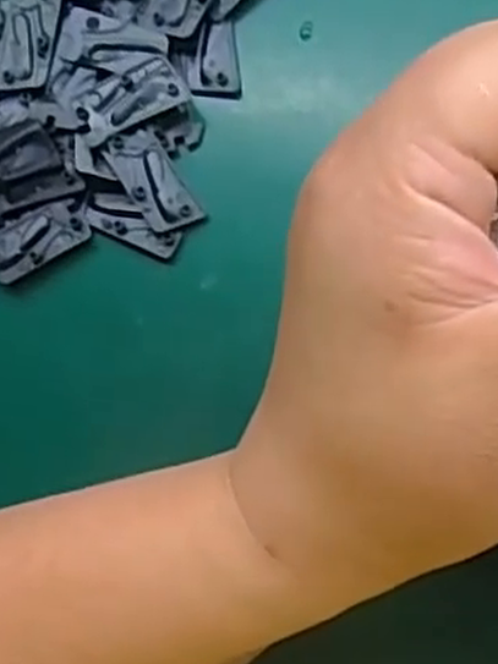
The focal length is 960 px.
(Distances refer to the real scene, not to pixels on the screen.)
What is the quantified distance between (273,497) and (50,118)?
16.1 cm

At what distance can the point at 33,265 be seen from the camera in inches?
12.06

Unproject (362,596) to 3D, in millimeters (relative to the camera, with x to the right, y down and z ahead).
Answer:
(24, 56, 200)

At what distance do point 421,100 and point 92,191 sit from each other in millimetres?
153

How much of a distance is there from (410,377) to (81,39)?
0.184m

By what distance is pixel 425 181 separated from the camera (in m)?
0.173

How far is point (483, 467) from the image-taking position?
170 mm

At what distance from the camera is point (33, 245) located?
0.307m

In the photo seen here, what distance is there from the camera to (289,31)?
1.004ft

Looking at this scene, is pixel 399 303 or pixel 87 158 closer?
pixel 399 303

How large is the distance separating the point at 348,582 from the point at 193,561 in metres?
0.033

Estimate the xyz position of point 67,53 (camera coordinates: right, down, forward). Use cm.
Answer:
(-5.5, -8.4, 30.8)

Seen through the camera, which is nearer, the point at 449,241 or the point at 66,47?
the point at 449,241

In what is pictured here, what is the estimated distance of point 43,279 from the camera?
0.309m

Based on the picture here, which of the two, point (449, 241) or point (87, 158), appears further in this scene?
point (87, 158)

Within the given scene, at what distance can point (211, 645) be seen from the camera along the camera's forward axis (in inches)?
7.86

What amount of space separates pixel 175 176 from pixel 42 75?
53mm

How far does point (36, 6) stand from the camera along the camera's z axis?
1.033 ft

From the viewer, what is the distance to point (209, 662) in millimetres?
202

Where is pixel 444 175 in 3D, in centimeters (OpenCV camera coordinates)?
(3.5, -2.7, 17.3)

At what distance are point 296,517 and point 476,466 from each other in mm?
41
